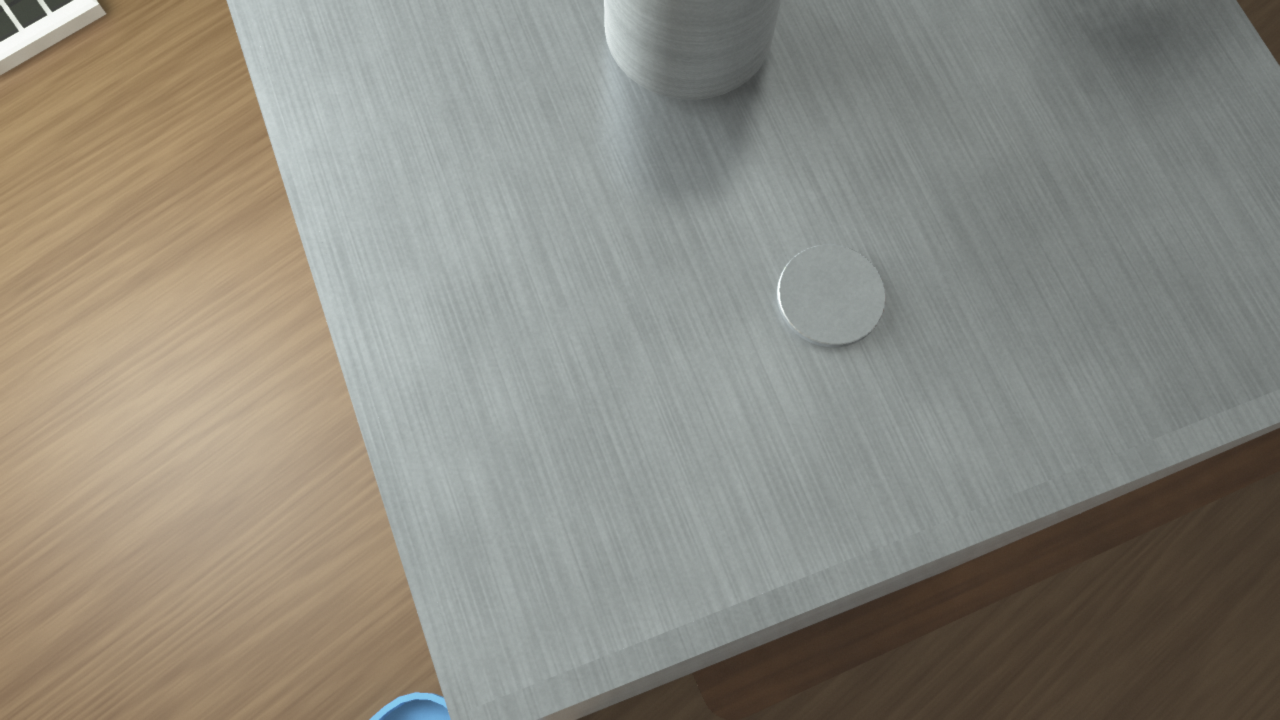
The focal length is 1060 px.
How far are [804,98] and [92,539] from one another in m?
0.486

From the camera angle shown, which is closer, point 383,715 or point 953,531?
point 953,531

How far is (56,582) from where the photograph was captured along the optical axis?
21.78 inches

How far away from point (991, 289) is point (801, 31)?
2.85 inches

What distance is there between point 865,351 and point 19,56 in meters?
0.629

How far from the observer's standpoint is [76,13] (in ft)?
2.123

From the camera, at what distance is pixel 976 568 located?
1.846 ft

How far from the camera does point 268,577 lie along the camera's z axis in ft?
1.824

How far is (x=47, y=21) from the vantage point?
64.4cm

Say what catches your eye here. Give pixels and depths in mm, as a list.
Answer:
- coin (831, 295): 217 mm

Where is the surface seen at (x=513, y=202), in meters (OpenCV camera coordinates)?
(-0.027, -0.033, 0.225)

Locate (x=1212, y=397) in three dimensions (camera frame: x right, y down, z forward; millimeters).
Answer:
(115, 8, 214)

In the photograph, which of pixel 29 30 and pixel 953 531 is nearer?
pixel 953 531

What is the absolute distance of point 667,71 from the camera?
22.4 cm

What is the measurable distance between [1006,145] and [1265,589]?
449mm

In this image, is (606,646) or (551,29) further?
(551,29)

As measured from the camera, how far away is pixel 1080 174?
229 mm

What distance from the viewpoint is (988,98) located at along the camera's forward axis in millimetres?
234
